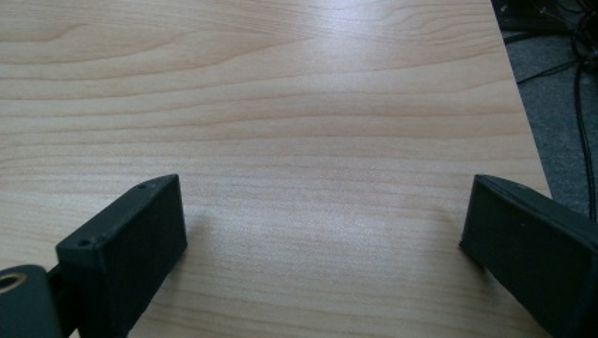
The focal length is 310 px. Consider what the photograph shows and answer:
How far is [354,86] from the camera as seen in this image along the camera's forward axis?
127 mm

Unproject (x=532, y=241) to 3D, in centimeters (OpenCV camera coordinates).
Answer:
(5.0, 1.5, 6.5)

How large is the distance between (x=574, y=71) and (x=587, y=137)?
0.950 feet

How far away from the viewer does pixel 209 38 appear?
140 mm

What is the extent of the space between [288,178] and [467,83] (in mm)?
86

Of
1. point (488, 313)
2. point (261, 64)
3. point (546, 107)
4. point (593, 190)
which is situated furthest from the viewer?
point (546, 107)

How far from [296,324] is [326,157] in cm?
5.6

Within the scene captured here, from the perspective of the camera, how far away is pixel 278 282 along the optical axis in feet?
0.302

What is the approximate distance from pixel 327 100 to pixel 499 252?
0.079 m

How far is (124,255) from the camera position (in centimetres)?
6.1

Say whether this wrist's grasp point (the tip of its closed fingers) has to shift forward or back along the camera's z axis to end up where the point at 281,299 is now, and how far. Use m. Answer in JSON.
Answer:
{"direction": "back", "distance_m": 0.022}

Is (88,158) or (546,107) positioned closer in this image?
(88,158)

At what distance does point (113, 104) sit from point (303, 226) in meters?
0.091

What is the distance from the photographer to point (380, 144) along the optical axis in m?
0.114

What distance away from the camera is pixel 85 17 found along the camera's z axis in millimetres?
147

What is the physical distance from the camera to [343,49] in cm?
13.7

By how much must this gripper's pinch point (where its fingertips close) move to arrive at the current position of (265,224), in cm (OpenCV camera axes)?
(-1.9, 1.2, -1.2)

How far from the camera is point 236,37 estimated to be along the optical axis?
141 mm

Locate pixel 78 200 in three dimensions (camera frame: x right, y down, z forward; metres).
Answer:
(-0.075, 0.011, 0.104)

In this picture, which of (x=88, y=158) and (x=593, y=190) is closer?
(x=88, y=158)

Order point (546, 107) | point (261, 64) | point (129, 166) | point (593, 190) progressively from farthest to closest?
point (546, 107), point (593, 190), point (261, 64), point (129, 166)

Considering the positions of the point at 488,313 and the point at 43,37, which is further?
the point at 43,37

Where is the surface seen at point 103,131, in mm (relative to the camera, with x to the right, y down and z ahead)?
(-75, -14, 117)

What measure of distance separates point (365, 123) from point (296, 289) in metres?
0.066

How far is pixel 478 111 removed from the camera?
0.121 metres

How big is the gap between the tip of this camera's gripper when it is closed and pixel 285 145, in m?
0.020

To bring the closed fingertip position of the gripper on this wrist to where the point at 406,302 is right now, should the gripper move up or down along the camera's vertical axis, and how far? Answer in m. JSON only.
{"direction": "down", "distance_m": 0.033}
